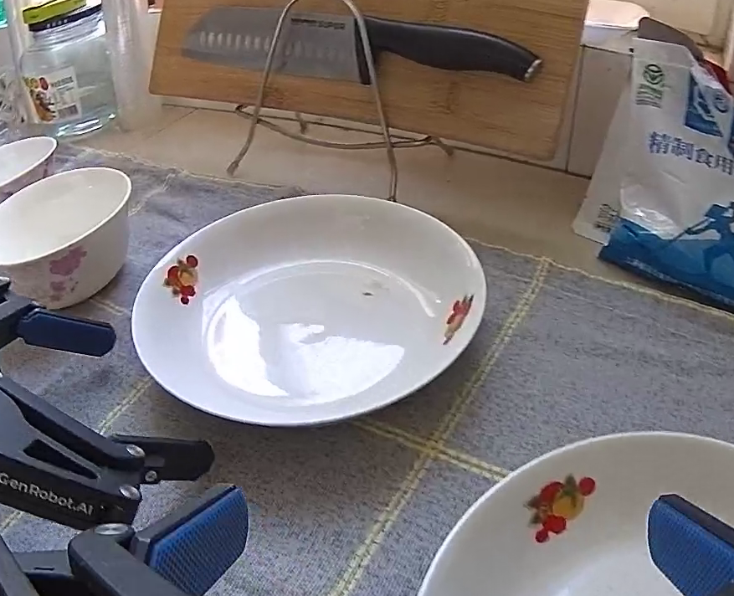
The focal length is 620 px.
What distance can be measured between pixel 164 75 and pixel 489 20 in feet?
0.952

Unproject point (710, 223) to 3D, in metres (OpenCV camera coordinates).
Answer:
(0.202, -0.048, 0.329)

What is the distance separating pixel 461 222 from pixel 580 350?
0.143 m

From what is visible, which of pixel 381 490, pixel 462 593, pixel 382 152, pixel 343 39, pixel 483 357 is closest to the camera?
pixel 462 593

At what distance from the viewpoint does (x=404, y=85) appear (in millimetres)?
412

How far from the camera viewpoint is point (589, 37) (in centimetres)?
40.5

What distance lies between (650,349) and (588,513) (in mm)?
130

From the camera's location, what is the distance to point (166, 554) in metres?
0.096

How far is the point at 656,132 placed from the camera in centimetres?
35.4

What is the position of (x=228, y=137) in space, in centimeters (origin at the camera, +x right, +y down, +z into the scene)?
(-13.2, -15.0, 56.4)

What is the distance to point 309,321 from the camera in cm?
34.1

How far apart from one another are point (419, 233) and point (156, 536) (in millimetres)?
283

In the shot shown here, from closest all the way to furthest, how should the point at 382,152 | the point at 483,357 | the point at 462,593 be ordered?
the point at 462,593
the point at 483,357
the point at 382,152

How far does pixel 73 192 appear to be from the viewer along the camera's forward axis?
40.5 centimetres

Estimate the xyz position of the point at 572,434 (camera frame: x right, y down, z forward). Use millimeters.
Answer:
(94, 63, 273)

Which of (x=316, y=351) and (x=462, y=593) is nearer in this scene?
(x=462, y=593)

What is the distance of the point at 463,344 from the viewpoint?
279 mm

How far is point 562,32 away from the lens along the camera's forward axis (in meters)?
0.359

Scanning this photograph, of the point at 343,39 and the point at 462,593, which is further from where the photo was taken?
the point at 343,39

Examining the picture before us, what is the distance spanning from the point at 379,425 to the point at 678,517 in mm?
192

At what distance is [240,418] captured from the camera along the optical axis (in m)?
0.249

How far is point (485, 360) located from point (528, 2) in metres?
0.234
